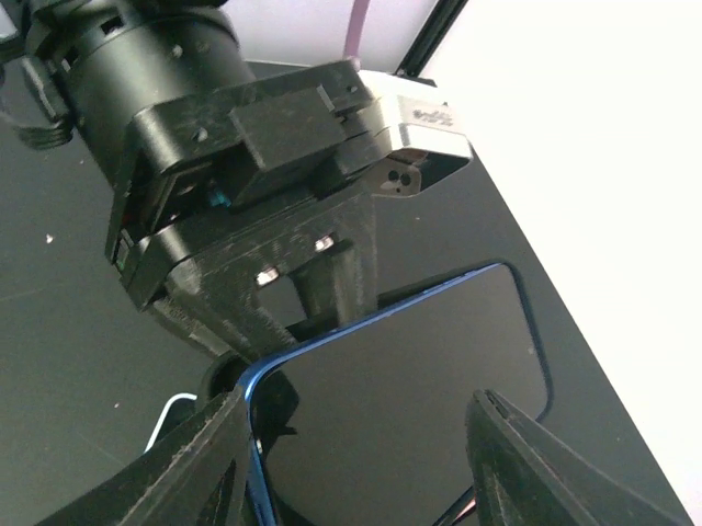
[INFO] camera range to the blue phone @ (406, 385) (centimetres): 13.4
[INFO] further back: pixel (625, 400) or pixel (65, 115): pixel (625, 400)
[INFO] 3D distance between the blue phone @ (406, 385) and pixel (575, 101) (centimetres): 56.4
[INFO] sensor-to-pixel (180, 465) distance (centimetres): 6.2
[INFO] distant one of pixel (437, 331), pixel (286, 289): pixel (286, 289)
